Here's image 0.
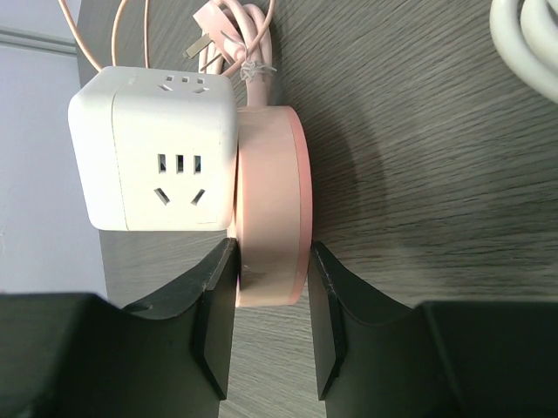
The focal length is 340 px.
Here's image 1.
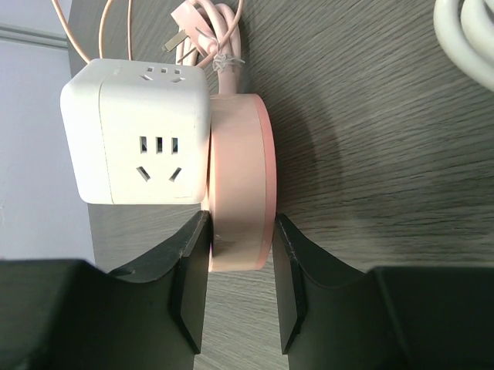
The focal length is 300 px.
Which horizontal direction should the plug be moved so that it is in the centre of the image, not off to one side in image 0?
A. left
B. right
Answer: B
